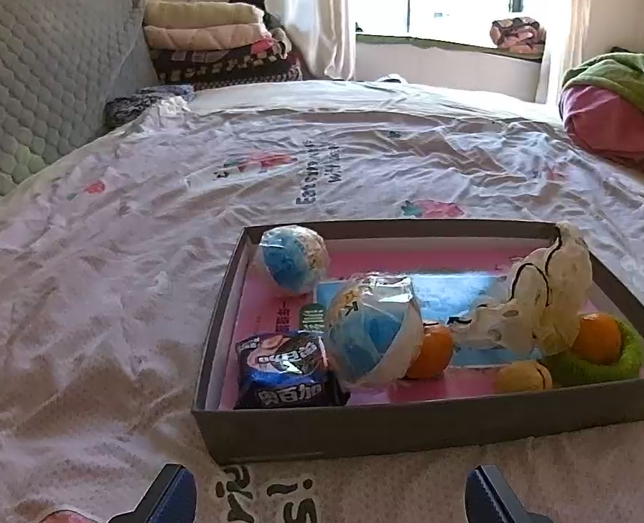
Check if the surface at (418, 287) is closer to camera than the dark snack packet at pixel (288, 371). no
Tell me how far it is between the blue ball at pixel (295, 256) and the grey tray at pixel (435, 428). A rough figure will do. Going straight from the blue ball at pixel (295, 256) to the grey tray at pixel (435, 428) covers 158 millimeters.
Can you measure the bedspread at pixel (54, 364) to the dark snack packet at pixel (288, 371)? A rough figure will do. The bedspread at pixel (54, 364) and the dark snack packet at pixel (288, 371) are 176 millimeters apart.
